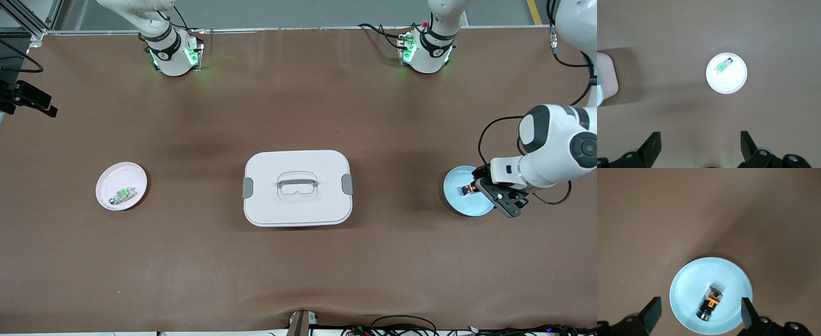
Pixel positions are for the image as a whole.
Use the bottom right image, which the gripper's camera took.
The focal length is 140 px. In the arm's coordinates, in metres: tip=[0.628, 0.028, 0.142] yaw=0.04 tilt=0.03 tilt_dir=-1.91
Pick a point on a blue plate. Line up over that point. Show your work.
Blue plate: at (691, 283)
Going straight down, the gripper lands at: (706, 274)
Error right in the picture: about -0.034 m
Error up in the picture: about -0.021 m
Picture right, in the arm's axes = (cos(yaw), sin(yaw)) = (cos(0.04), sin(0.04)) = (0.999, 0.040)
Picture up, in the arm's axes = (-sin(yaw), cos(yaw)) = (-0.040, 0.999)
Move = error right * picture right + error up * picture up = -0.034 * (0.999, 0.040) + (-0.021) * (-0.040, 0.999) = (-0.033, -0.022) m
Target = tip + move = (0.628, 0.028) + (-0.033, -0.022) = (0.595, 0.006) m
Length of the move = sqrt((-0.033)^2 + (-0.022)^2) = 0.040 m
Lined up to begin with (within 0.02 m)? 0.040 >= 0.02, so no
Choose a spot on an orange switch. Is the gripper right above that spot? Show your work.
Orange switch: at (711, 303)
Going straight down, the gripper lands at: (706, 274)
Error right in the picture: about 0.010 m
Error up in the picture: about -0.051 m
Picture right, in the arm's axes = (cos(yaw), sin(yaw)) = (cos(0.04), sin(0.04)) = (0.999, 0.040)
Picture up, in the arm's axes = (-sin(yaw), cos(yaw)) = (-0.040, 0.999)
Move = error right * picture right + error up * picture up = 0.010 * (0.999, 0.040) + (-0.051) * (-0.040, 0.999) = (0.012, -0.051) m
Target = tip + move = (0.628, 0.028) + (0.012, -0.051) = (0.640, -0.023) m
Length of the move = sqrt(0.012^2 + (-0.051)^2) = 0.052 m
Lined up (within 0.02 m)? 0.052 >= 0.02, so no
